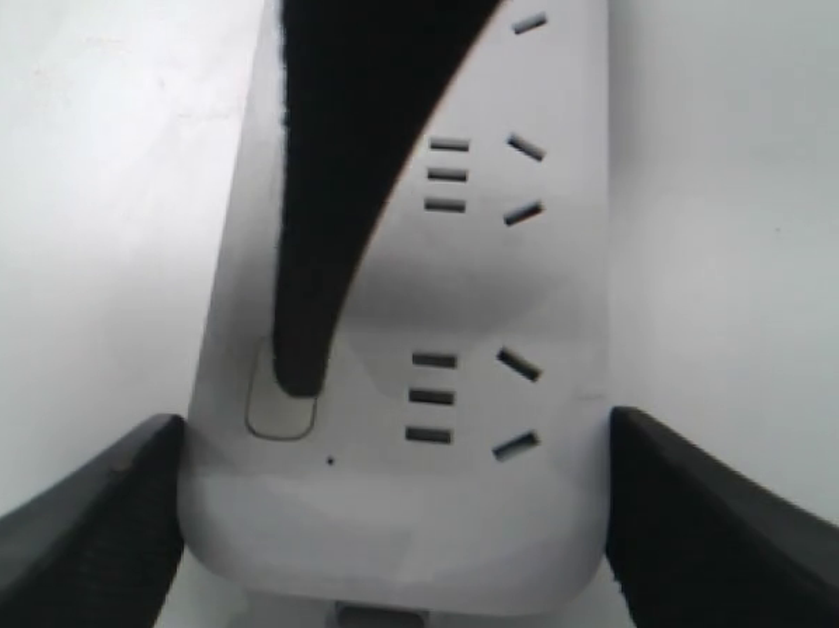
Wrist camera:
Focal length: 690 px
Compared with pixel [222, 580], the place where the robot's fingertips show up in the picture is higher.
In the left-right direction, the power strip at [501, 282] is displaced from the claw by 1.7 cm to the right.
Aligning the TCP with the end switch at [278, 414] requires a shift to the left.
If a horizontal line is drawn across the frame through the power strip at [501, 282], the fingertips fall below it.
